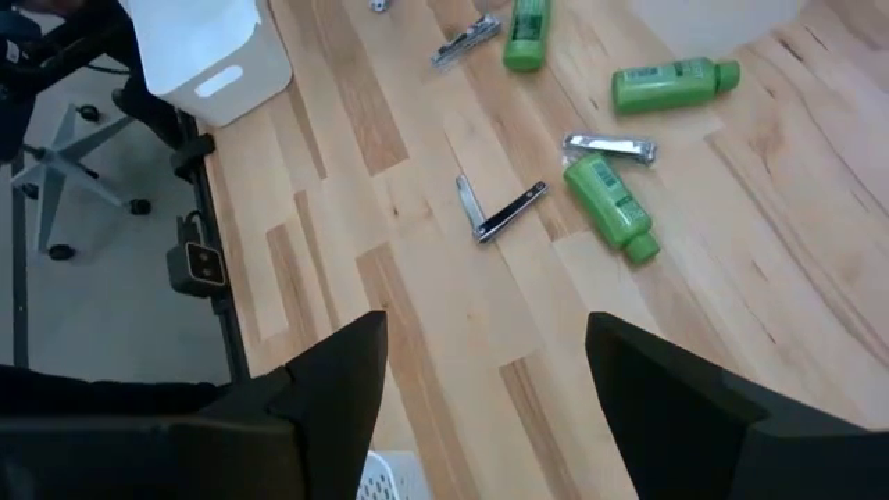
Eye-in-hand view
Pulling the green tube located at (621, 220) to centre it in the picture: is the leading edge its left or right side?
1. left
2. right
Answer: 1.
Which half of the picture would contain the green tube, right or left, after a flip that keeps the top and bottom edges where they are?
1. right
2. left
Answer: 2.
